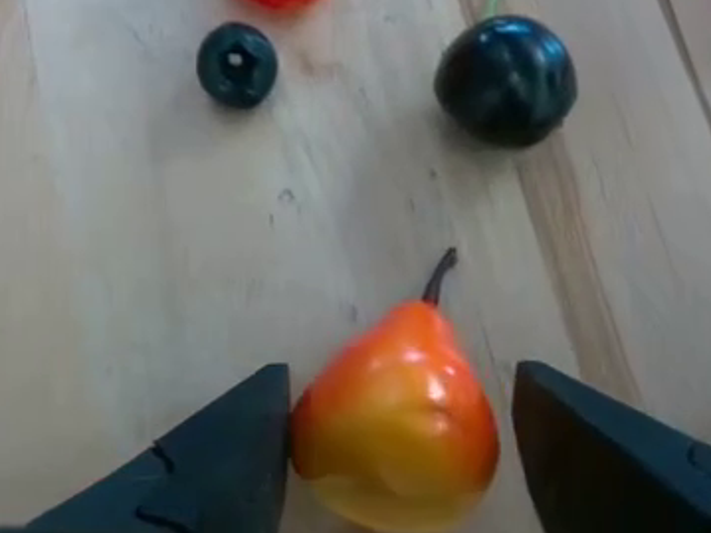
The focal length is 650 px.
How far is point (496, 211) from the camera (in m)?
0.12
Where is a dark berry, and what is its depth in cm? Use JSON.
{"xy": [236, 62], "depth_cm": 11.8}
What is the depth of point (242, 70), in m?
0.12
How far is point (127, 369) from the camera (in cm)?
11.3
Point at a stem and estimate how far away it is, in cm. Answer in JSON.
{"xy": [448, 260], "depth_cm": 12.1}
